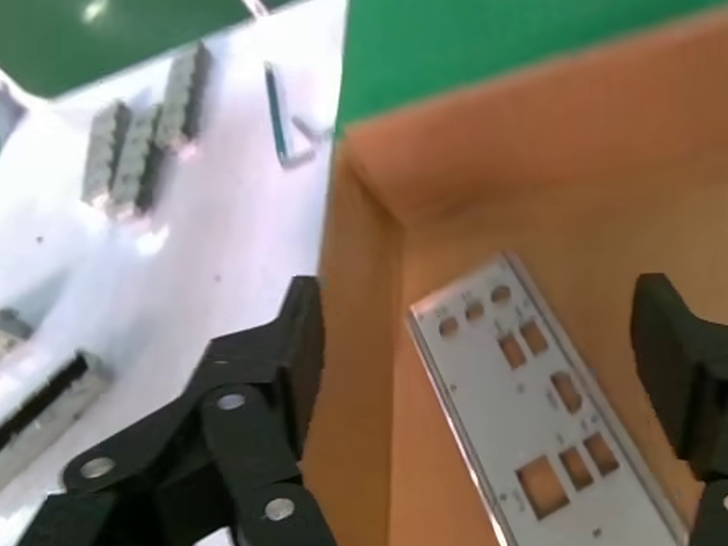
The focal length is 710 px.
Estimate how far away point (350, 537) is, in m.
0.214
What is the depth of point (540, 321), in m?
0.241
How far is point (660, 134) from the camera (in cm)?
24.9
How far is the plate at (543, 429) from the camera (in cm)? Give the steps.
True span ≈ 4.8 cm
Edges: (479, 492), (614, 415)
Span in pixels = √((614 − 479)² + (492 − 415)²) = 155 px
Depth = focal length × true span ÷ span in pixels = 710 × 4.8 ÷ 155 = 22.0 cm
